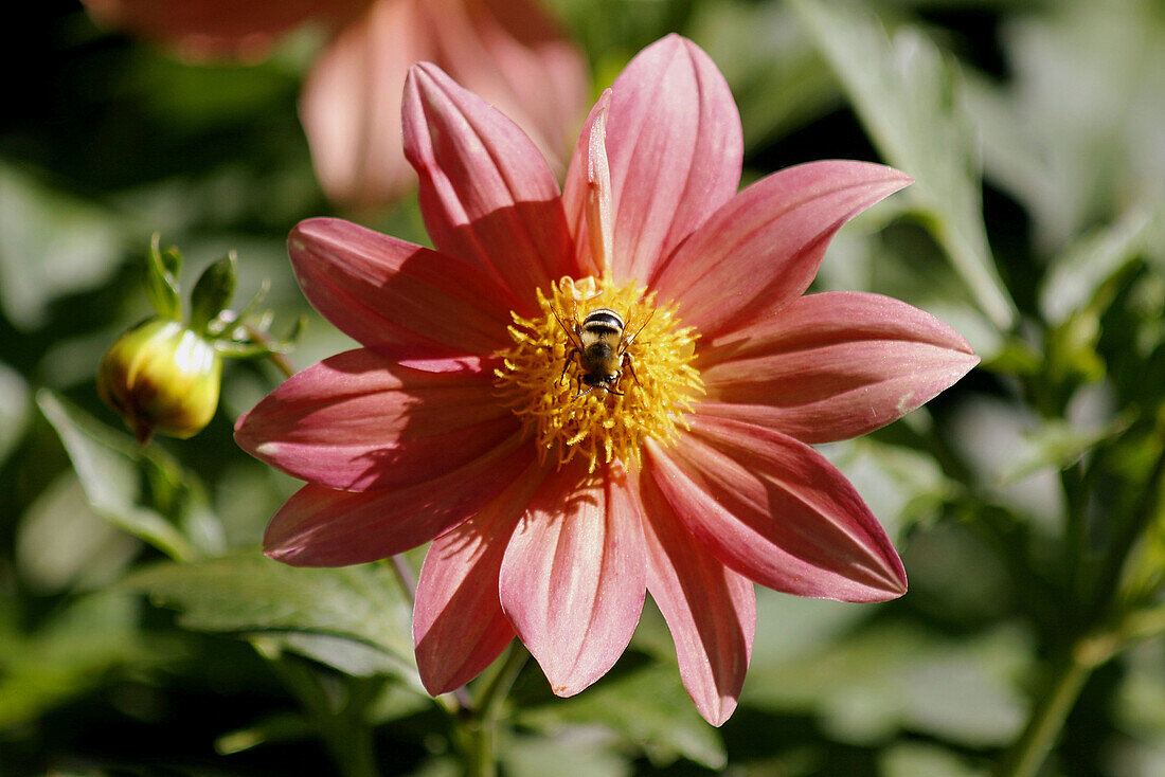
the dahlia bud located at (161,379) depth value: 21.5 cm
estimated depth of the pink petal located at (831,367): 21.3 cm
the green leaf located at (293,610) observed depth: 22.3 cm
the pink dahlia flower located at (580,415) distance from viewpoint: 22.7 cm
